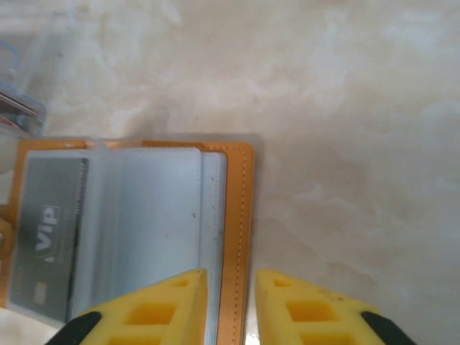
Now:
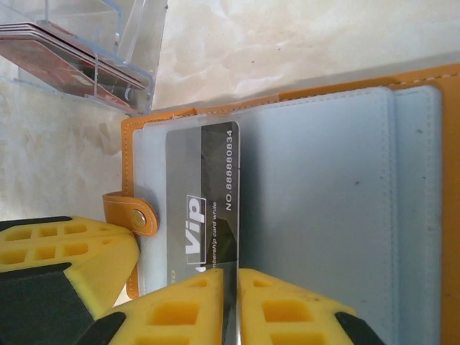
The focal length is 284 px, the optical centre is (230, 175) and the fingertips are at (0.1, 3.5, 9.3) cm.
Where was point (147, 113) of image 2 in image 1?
[38, 137]
